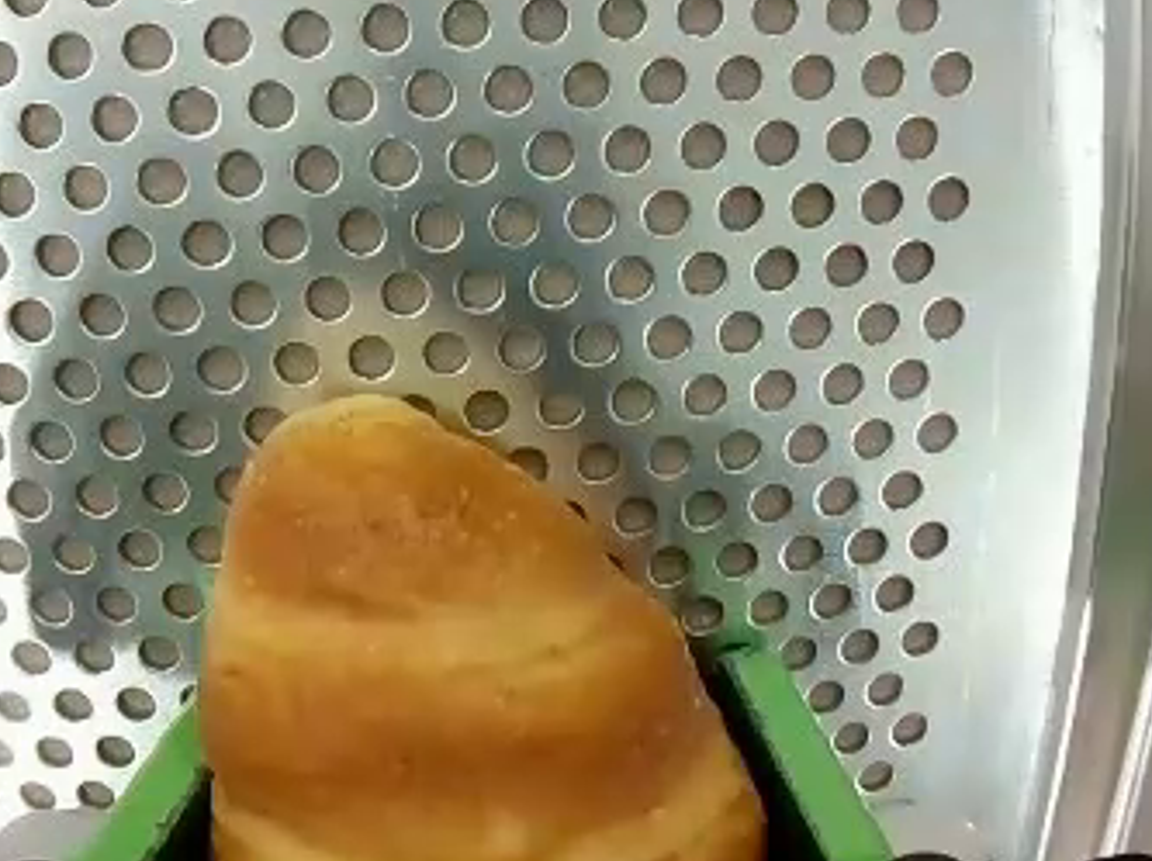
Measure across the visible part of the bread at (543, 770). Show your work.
Physical size ≈ 4.9 cm
Endpoints: (216, 784), (738, 762)
Apparent size = √((738 − 216)² + (784 − 762)²) = 522 px
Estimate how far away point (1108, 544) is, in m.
0.144
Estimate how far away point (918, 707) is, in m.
0.152
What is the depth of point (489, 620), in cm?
10.7
